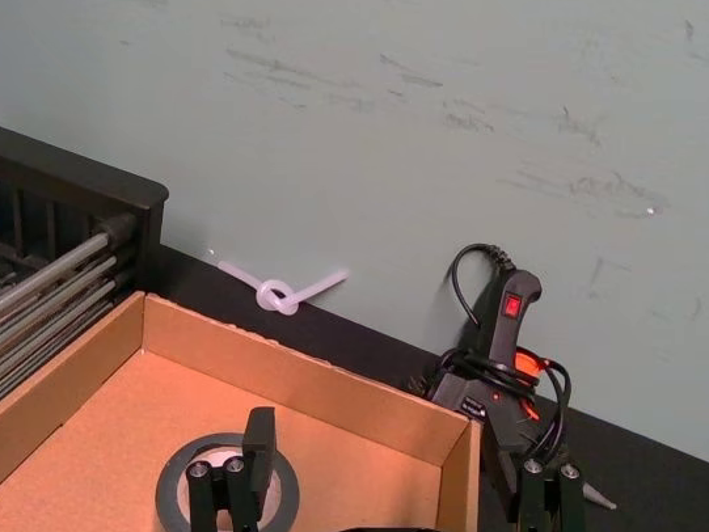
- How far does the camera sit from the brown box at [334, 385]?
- Approx. 28.7 centimeters.
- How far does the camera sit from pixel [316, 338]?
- Approx. 36.3 centimeters.
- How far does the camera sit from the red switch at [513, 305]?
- Approx. 30.2 centimeters.
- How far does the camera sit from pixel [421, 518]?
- Approx. 26.2 centimeters.
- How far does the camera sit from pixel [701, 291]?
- Approx. 29.8 centimeters.
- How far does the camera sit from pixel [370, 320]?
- Approx. 38.5 centimeters.
